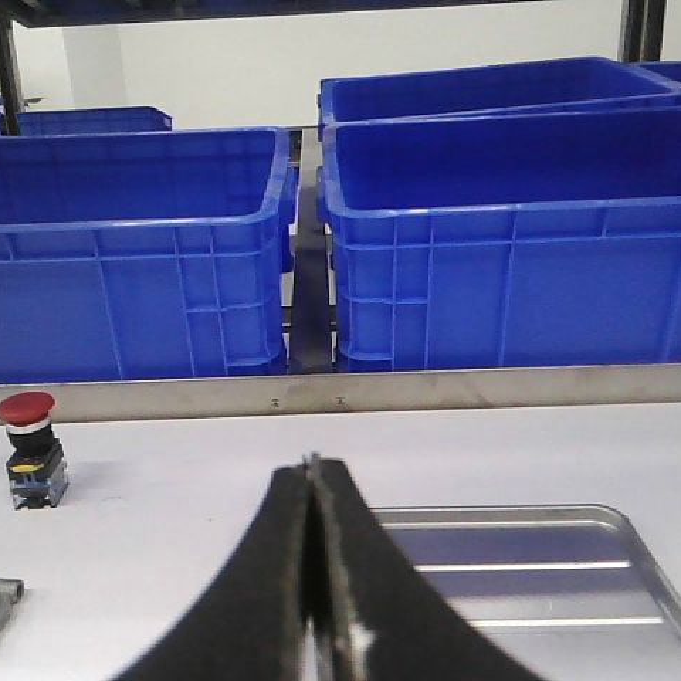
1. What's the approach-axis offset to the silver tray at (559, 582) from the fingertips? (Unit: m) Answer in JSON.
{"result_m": 0.221}
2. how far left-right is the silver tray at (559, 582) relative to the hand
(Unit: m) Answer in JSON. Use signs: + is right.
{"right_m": 0.141}
